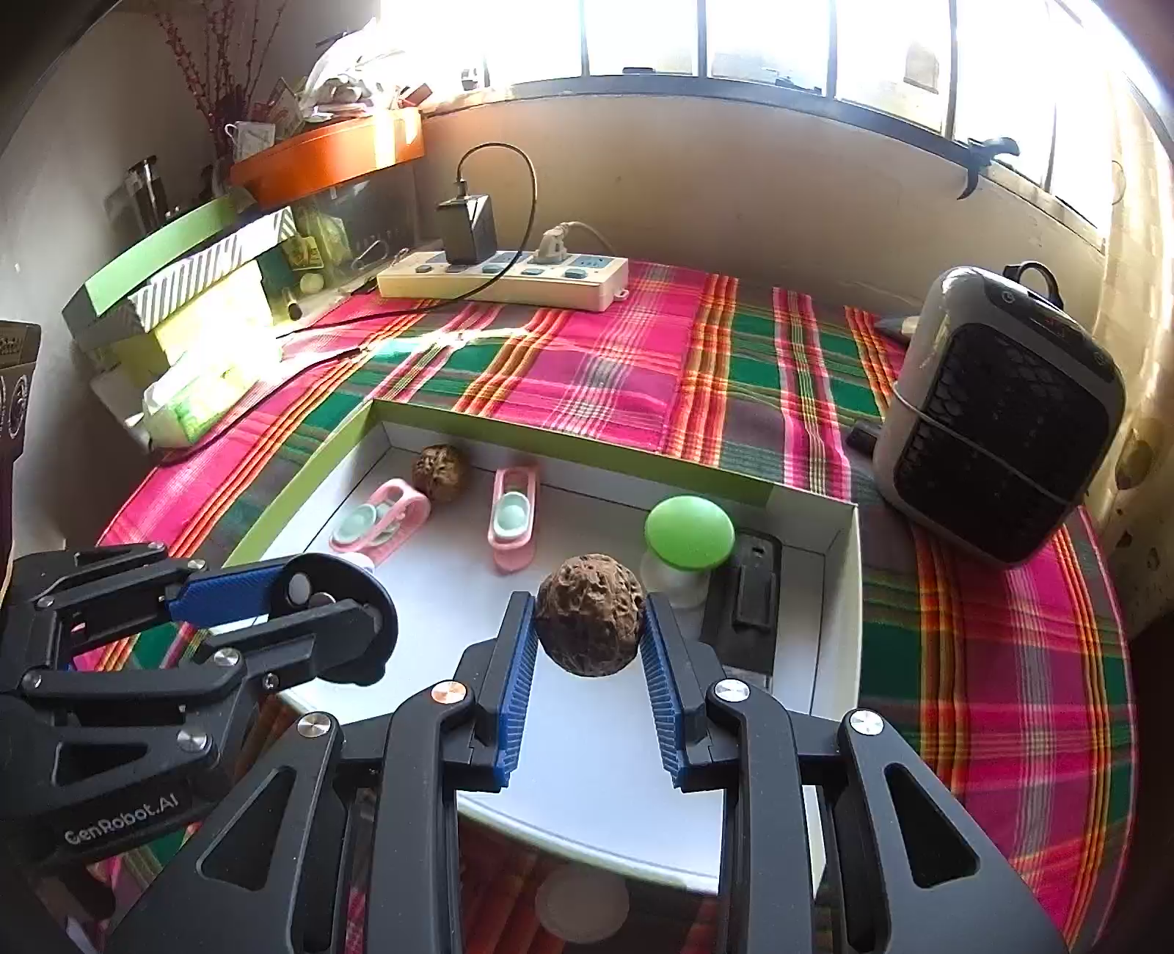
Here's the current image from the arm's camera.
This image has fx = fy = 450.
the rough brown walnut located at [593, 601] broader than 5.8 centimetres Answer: nope
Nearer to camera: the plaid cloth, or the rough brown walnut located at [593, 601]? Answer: the rough brown walnut
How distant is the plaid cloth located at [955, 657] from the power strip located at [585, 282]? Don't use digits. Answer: thirty-five centimetres
